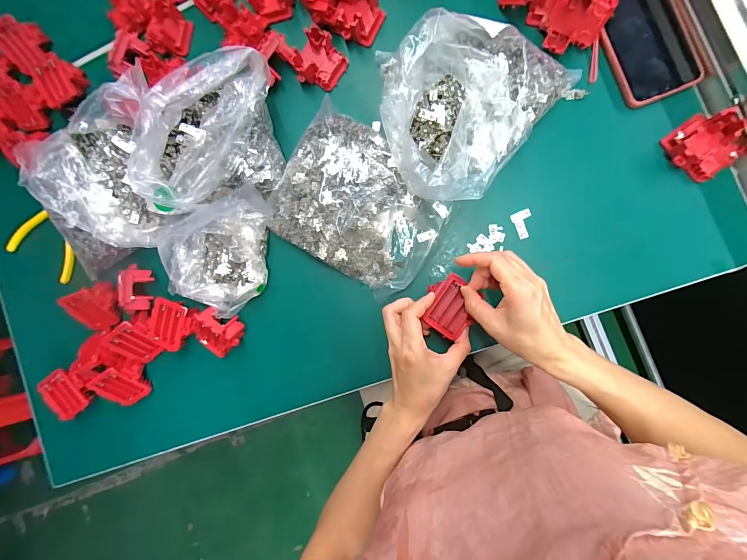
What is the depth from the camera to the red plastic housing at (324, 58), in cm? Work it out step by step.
Edge pixels: (326, 30), (302, 82)
True size across the line of sight ≈ 7.6 cm
Size in pixels = √((326 − 302)² + (82 − 30)²) = 57 px
Focal length ≈ 340 px
Distance = focal length × true size ÷ size in pixels = 340 × 7.6 ÷ 57 = 45.3 cm
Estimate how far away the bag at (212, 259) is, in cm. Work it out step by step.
Edge pixels: (232, 192), (231, 317)
True size across the line of sight ≈ 15.9 cm
Size in pixels = √((232 − 231)² + (317 − 192)²) = 125 px
Distance = focal length × true size ÷ size in pixels = 340 × 15.9 ÷ 125 = 43.2 cm
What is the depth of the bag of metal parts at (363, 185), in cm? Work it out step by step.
Edge pixels: (290, 157), (434, 242)
True size across the line of sight ≈ 21.0 cm
Size in pixels = √((434 − 290)² + (242 − 157)²) = 167 px
Distance = focal length × true size ÷ size in pixels = 340 × 21.0 ÷ 167 = 42.8 cm
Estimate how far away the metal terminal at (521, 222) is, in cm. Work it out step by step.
Edge pixels: (521, 210), (521, 240)
True size across the line of sight ≈ 3.7 cm
Size in pixels = 240 − 210 = 30 px
Distance = focal length × true size ÷ size in pixels = 340 × 3.7 ÷ 30 = 41.9 cm
